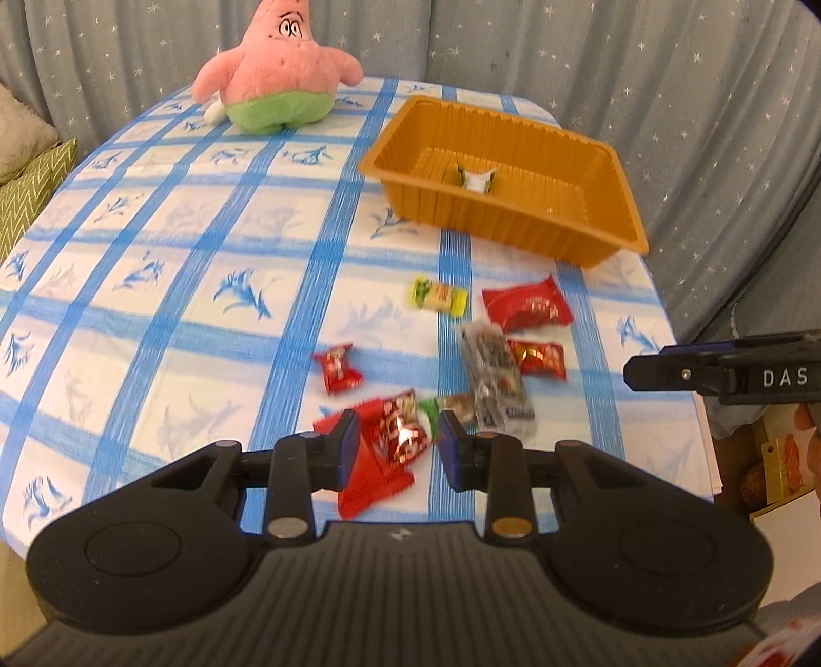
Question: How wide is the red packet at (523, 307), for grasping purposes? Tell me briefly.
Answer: Maybe 3.5 cm.

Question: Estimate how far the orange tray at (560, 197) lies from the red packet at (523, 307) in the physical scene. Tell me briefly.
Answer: Straight line: 22.9 cm.

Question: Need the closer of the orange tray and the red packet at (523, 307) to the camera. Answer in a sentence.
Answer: The red packet sits closer.

